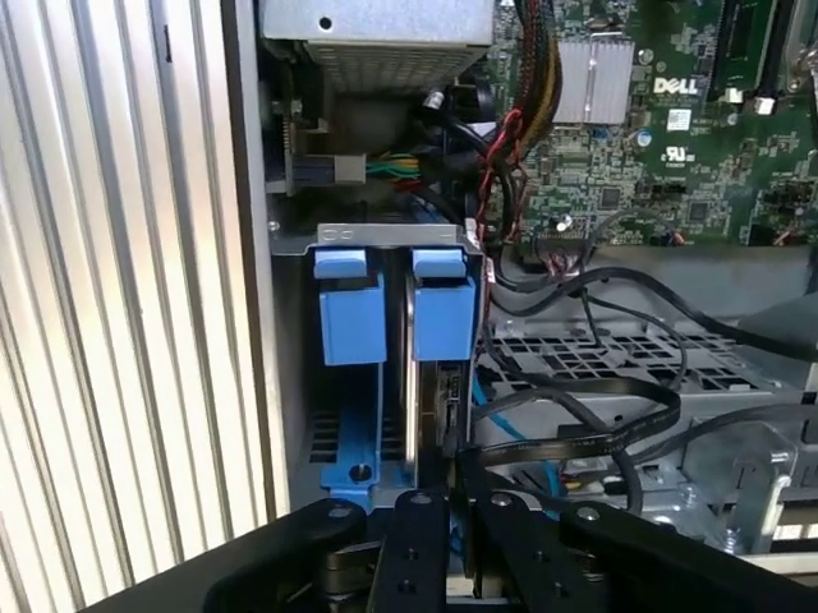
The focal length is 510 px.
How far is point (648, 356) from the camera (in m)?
0.297
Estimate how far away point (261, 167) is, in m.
0.140
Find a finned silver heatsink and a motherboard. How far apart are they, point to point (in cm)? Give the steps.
Finned silver heatsink: pixel (597, 67), depth: about 27.2 cm
Motherboard: pixel (708, 147), depth: about 29.5 cm
Gap across the image: about 8.3 cm
Depth gap = 29.5 - 27.2 = 2.3 cm
Straight-line distance = sqrt(gap across the image^2 + depth gap^2) = sqrt(8.3^2 + 2.3^2) = 8.6 cm
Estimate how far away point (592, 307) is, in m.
0.332
